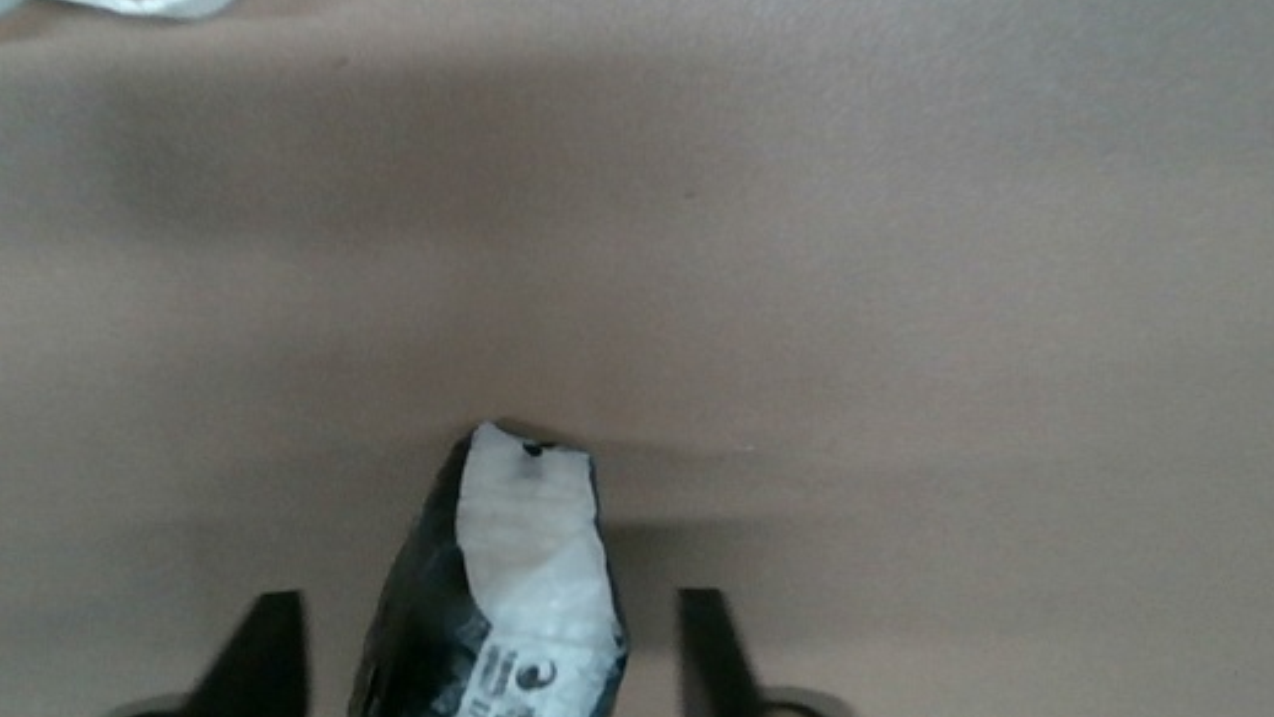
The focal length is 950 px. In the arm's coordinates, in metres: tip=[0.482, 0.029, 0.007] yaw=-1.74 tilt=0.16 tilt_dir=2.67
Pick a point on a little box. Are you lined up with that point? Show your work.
Little box: pixel (474, 713)
Where the gripper would land: (490, 632)
Gap right in the image ≈ 0.003 m
Gap up in the image ≈ 0.018 m, ignoring height (the point only appears below the landing spot because of the viewpoint)
Image right, in the arm's axes = (cos(yaw), sin(yaw)) = (cos(-1.74), sin(-1.74)) = (-0.168, -0.986)
Image up, in the arm's axes = (-sin(yaw), cos(yaw)) = (0.986, -0.168)
Move = gap right × image right + gap up × image up = 0.003 × (-0.168, -0.986) + 0.018 × (0.986, -0.168) = (0.017, -0.006) m
Goal = tip + move = (0.482, 0.029) + (0.017, -0.006) = (0.499, 0.023) m
Distance to move = √(0.017² + (-0.006)²) = 0.018 m
Lined up (within 0.02 m)? 0.018 < 0.02, so yes
